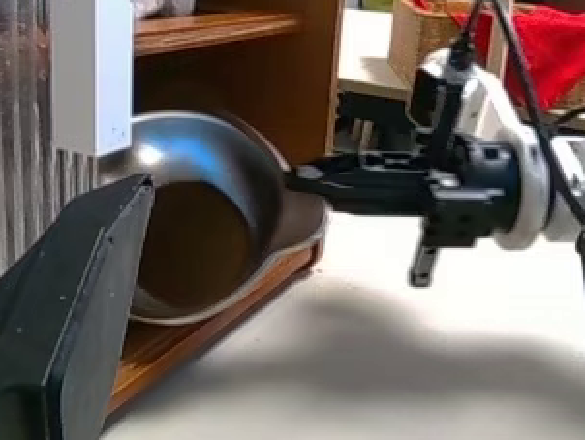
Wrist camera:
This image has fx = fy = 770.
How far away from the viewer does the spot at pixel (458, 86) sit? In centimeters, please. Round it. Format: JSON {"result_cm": 40}
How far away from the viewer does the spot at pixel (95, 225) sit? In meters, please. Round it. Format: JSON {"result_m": 0.09}
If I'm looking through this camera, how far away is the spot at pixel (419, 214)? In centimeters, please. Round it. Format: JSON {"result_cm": 38}
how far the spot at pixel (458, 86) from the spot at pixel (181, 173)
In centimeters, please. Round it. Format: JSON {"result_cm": 16}
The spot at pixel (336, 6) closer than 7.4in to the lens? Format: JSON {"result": false}
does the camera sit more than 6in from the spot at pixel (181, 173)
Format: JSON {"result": true}
